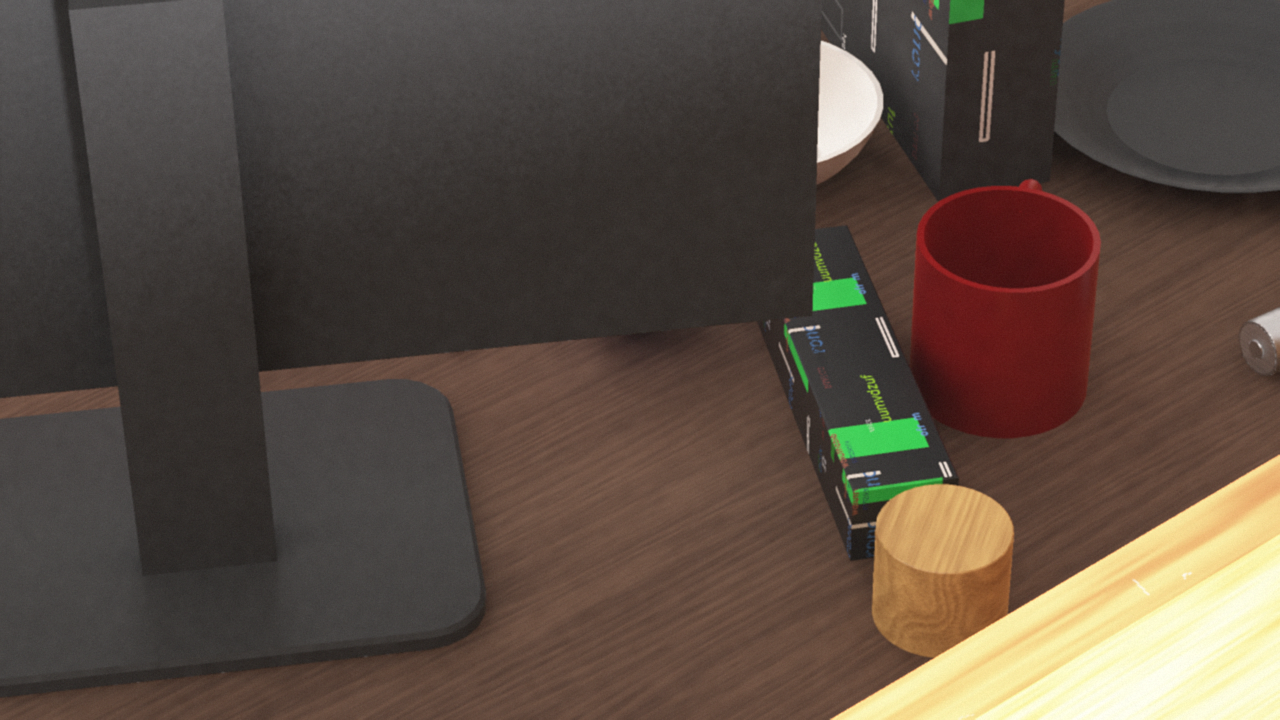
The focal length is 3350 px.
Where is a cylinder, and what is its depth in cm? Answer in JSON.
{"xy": [940, 567], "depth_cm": 131.4}
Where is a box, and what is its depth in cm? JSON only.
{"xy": [855, 395], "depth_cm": 141.2}
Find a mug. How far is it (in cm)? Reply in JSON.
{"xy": [998, 333], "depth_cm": 141.6}
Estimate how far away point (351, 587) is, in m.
1.361
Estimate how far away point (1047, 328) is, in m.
1.417
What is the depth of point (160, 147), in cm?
124.4
